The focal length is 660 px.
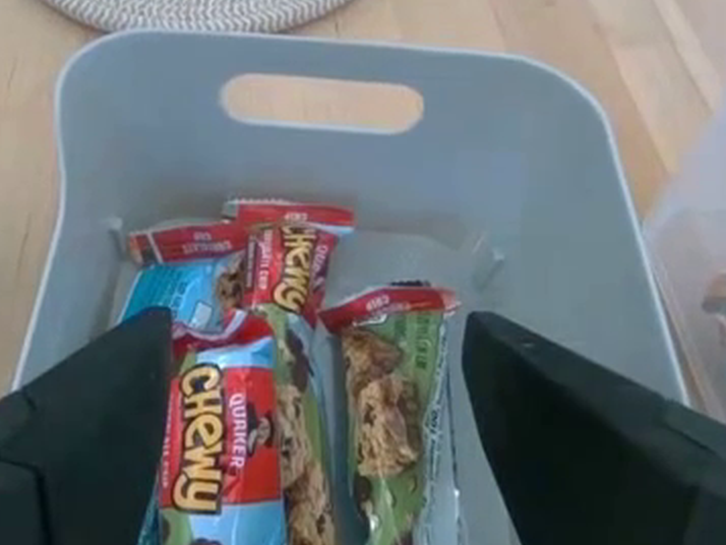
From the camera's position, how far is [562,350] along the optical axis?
0.310 ft

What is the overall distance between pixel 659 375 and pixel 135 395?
10.7cm

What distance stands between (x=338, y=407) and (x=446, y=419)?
0.031 metres

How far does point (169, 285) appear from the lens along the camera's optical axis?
0.625ft

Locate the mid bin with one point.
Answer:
(320, 90)

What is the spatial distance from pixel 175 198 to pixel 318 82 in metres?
0.096

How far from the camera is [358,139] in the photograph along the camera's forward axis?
7.85 inches

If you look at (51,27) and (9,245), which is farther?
(51,27)

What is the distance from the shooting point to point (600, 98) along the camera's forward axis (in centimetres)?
29.8

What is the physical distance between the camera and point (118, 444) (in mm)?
75

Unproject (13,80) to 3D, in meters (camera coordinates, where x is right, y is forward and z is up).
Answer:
(-0.143, 0.249, 0.079)

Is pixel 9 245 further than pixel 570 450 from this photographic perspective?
Yes

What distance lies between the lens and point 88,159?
6.76 inches

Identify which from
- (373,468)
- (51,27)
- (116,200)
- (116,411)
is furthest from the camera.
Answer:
(51,27)

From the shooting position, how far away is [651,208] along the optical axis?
0.881ft

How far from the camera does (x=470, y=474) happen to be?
7.87 inches

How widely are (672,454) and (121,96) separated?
0.511 ft

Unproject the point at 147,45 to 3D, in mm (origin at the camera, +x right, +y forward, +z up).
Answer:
(-57, 167, 60)
